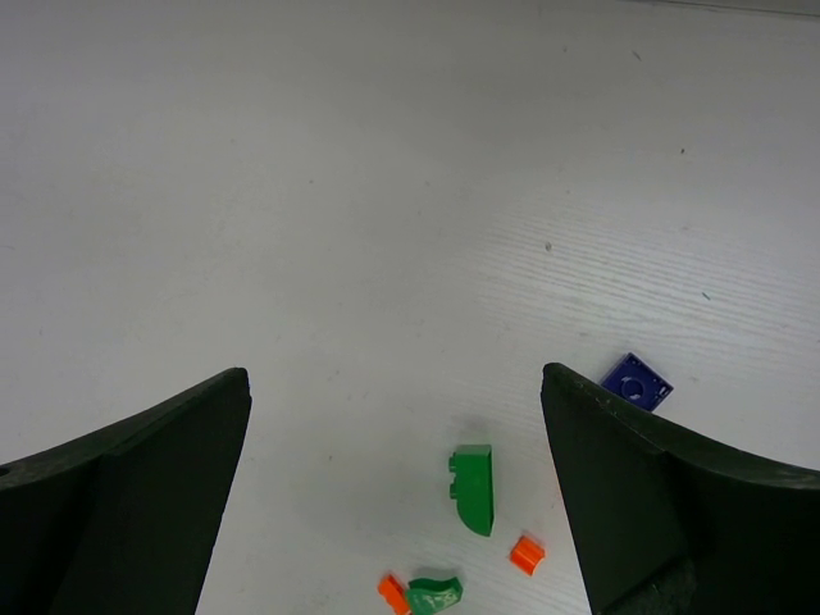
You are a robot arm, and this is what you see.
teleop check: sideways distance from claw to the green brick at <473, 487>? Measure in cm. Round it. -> right 4
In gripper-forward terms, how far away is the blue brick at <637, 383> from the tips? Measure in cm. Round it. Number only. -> 8
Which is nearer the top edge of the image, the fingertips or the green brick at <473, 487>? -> the fingertips
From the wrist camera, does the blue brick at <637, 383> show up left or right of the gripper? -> right
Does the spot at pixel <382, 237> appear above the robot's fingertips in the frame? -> yes
